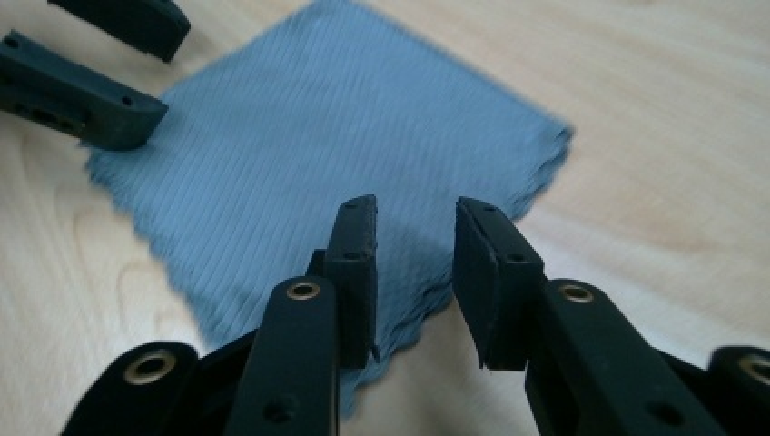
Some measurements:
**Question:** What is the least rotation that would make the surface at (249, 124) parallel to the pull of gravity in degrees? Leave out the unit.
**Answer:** 90

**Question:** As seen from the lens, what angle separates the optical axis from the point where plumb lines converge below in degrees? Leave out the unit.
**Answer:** 28

